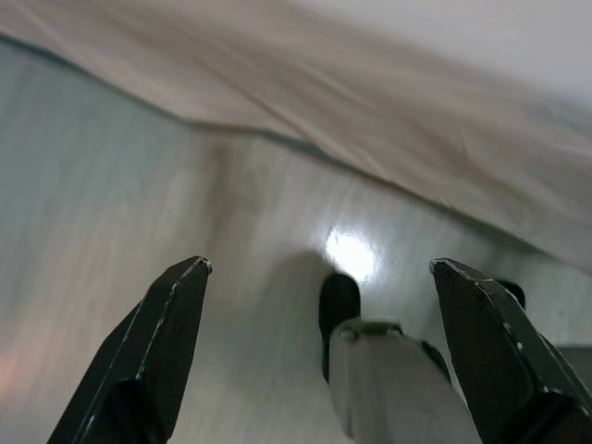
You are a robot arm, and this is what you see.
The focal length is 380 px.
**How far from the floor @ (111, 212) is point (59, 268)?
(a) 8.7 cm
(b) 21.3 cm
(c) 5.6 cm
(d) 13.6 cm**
(d) 13.6 cm

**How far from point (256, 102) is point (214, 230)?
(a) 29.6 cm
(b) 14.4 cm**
(a) 29.6 cm

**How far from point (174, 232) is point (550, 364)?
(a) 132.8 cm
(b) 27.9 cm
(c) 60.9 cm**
(c) 60.9 cm

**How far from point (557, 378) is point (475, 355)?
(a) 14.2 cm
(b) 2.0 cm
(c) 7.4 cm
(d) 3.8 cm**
(b) 2.0 cm

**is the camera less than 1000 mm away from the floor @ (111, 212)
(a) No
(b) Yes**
(b) Yes

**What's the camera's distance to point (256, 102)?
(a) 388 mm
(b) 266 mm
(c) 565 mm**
(a) 388 mm

